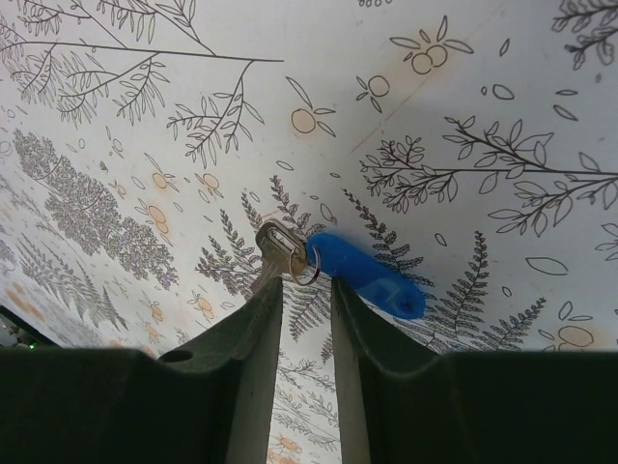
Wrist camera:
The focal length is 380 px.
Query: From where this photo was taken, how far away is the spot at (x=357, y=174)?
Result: 12.1cm.
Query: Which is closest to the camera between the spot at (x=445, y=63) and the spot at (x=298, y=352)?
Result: The spot at (x=445, y=63).
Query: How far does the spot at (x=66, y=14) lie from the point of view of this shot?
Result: 14.6cm.
